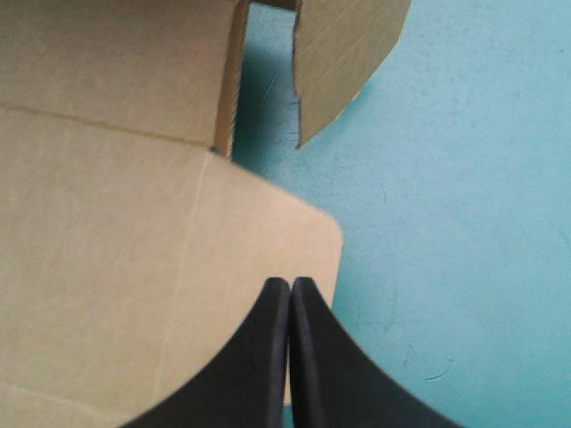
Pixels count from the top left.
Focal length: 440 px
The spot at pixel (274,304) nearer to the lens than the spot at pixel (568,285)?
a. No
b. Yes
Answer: b
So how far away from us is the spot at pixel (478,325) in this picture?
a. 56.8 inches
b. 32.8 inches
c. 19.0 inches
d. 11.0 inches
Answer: d
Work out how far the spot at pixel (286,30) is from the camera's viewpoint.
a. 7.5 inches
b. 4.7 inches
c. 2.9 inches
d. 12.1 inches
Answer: d
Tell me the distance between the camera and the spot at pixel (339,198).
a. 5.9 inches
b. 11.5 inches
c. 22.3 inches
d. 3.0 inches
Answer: b
